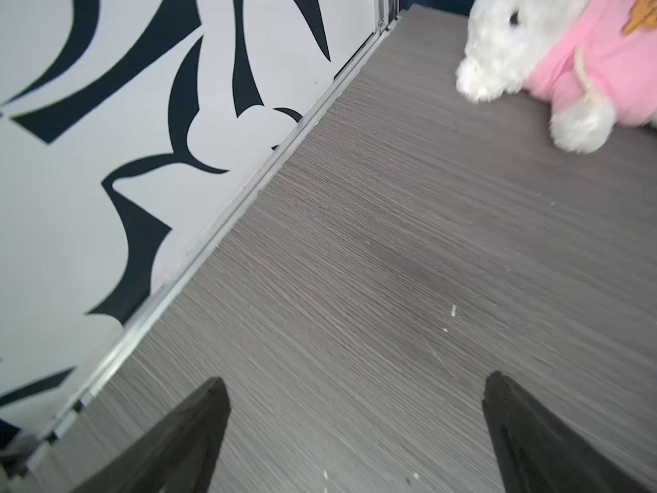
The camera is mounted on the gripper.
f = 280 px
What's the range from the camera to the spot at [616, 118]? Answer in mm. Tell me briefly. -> Roughly 252 mm.
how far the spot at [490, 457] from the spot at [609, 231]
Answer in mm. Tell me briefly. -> The distance is about 218 mm.
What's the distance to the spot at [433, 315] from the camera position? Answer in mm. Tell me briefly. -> Its depth is about 242 mm.
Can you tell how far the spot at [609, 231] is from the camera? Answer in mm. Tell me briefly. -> The spot at [609, 231] sits about 236 mm away.
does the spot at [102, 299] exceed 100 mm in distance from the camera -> yep
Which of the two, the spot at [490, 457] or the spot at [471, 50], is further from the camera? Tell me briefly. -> The spot at [471, 50] is the farther one.
